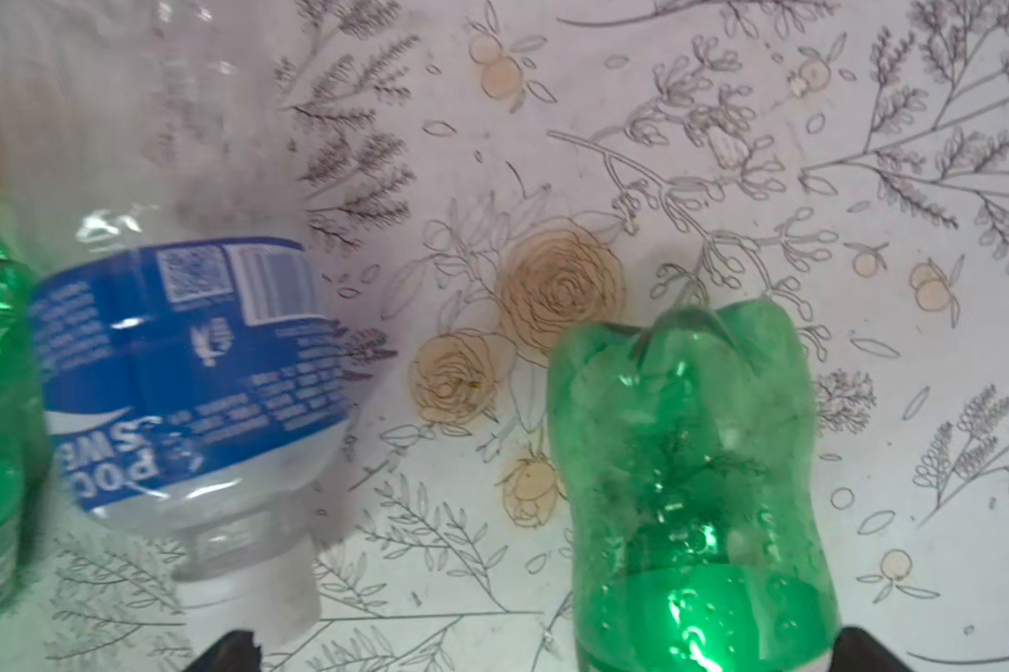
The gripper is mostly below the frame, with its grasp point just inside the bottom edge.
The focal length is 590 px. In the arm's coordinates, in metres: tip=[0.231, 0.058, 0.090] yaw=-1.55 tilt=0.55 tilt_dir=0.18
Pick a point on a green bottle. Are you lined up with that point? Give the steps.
Green bottle: at (698, 547)
Spot straight below the gripper: (565, 533)
Offset right in the image: about 0.030 m
Offset up in the image: about 0.010 m, ignoring height (the point only appears below the landing spot because of the viewpoint)
Image right, in the arm's axes = (cos(yaw), sin(yaw)) = (cos(-1.55), sin(-1.55)) = (0.021, -1.000)
Image up, in the arm's axes = (-sin(yaw), cos(yaw)) = (1.000, 0.021)
Move = offset right * image right + offset up * image up = 0.030 * (0.021, -1.000) + 0.010 * (1.000, 0.021) = (0.011, -0.030) m
Goal = tip + move = (0.231, 0.058) + (0.011, -0.030) = (0.242, 0.028) m
Distance to move = sqrt(0.011^2 + (-0.030)^2) = 0.032 m
Lined up (within 0.02 m)? 0.032 >= 0.02, so no
